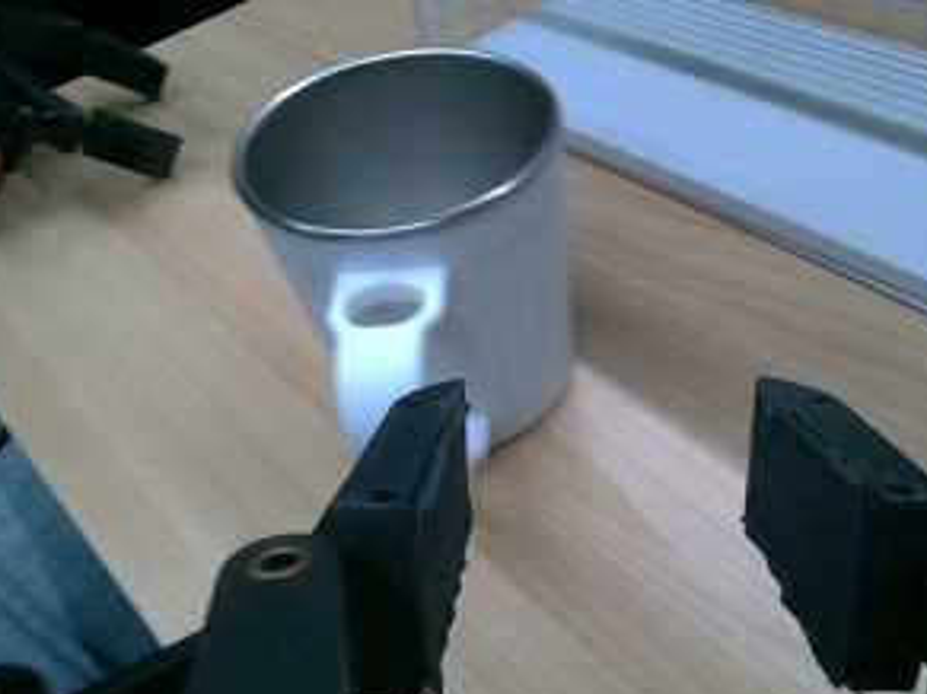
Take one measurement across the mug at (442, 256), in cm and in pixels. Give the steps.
Real size ≈ 7.6 cm
Opposite edges: (281, 267), (564, 248)
Apparent size = √((564 - 281)² + (267 - 248)²) = 284 px
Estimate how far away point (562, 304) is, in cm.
21.6
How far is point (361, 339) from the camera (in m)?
0.158
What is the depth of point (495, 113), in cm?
19.9
